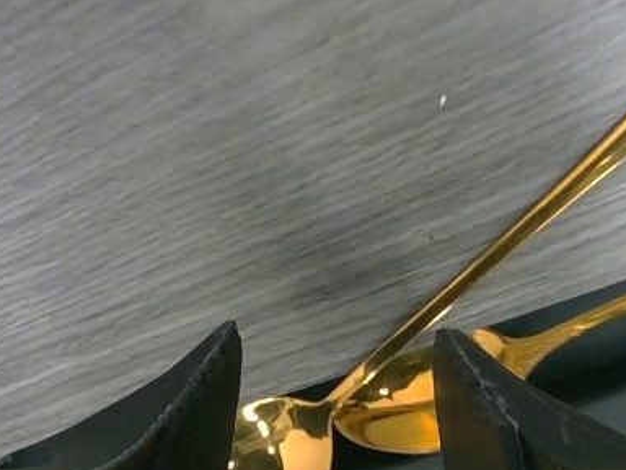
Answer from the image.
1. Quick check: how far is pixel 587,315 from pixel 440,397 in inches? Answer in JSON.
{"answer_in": 2.1}
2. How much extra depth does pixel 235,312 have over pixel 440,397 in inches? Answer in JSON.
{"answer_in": 2.0}
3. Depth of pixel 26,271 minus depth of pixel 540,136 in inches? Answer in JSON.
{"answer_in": 1.6}
